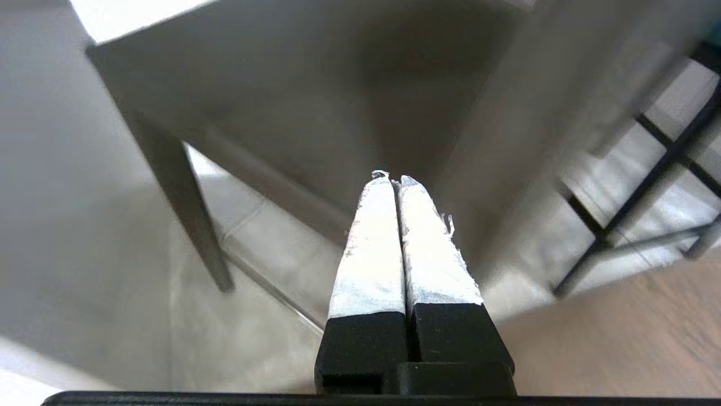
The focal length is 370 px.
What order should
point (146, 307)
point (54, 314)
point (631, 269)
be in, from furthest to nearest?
point (631, 269)
point (146, 307)
point (54, 314)

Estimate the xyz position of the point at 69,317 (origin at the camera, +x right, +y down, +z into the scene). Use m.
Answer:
(-0.342, 0.131, 0.427)

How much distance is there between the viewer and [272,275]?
0.845 metres

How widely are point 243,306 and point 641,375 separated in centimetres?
85.2

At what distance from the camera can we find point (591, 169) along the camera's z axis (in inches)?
44.48

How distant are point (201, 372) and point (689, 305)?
1.101m

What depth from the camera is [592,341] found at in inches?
31.12

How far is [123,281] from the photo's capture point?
22.66 inches

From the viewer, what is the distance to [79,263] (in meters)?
0.468

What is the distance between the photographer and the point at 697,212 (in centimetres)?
104.3

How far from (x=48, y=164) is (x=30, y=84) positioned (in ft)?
0.328

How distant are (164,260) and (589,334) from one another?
36.97 inches

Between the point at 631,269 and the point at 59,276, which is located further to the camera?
the point at 631,269

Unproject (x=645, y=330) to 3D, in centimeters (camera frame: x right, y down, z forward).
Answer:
(64.1, 28.0, 81.2)

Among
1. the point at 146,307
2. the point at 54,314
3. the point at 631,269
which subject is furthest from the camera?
the point at 631,269

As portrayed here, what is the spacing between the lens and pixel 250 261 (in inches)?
33.90

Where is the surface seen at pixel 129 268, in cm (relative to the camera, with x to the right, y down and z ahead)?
(-38.4, 10.3, 60.6)

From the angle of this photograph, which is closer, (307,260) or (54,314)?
(54,314)

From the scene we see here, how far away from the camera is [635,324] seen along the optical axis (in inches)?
32.26

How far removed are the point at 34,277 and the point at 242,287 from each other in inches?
17.99

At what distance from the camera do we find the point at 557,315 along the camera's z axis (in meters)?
0.824

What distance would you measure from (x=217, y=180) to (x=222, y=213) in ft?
0.388

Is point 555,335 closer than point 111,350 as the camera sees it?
No
